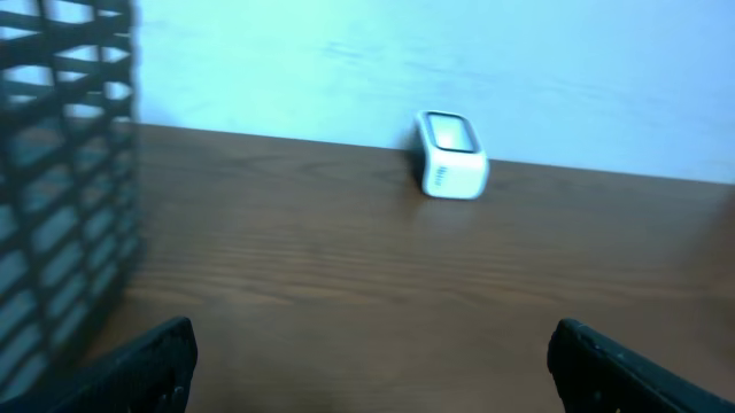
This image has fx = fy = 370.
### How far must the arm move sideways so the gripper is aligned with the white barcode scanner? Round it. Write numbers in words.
Right by four inches

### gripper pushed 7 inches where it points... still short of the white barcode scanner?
Yes

